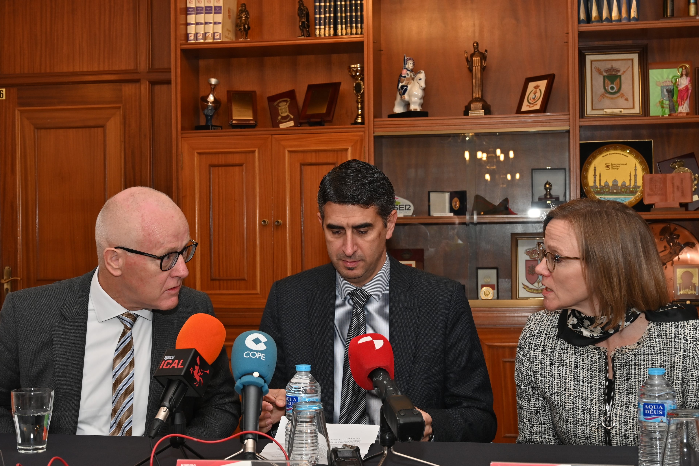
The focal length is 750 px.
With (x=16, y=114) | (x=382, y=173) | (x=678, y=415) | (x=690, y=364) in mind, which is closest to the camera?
(x=678, y=415)

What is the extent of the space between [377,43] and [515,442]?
223 cm

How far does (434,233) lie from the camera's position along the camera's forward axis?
13.3ft

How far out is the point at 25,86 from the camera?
465 centimetres

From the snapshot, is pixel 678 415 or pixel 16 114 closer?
pixel 678 415

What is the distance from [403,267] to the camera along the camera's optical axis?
2.40 meters

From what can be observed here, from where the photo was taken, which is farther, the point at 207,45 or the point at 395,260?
the point at 207,45

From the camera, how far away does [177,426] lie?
1539mm

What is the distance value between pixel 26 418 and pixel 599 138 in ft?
10.8

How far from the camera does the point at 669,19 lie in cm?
382

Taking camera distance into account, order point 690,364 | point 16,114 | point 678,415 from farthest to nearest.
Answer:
point 16,114
point 690,364
point 678,415

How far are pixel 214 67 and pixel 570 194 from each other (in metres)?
2.12

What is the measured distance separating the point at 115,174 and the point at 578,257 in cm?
334

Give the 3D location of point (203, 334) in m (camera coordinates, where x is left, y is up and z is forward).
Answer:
(0.30, -0.21, 1.54)

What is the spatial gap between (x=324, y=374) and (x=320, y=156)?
6.14ft

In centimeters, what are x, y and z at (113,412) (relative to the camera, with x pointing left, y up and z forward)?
(63, -48, 199)

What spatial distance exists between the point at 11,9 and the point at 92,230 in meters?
1.46

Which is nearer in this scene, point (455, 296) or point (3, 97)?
point (455, 296)

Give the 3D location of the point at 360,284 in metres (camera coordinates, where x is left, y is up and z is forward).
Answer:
(-0.03, -0.16, 2.34)

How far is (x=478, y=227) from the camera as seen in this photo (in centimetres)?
403

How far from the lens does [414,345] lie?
2.24 metres

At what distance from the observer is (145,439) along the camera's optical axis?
66.6 inches

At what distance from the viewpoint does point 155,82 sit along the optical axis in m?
4.53
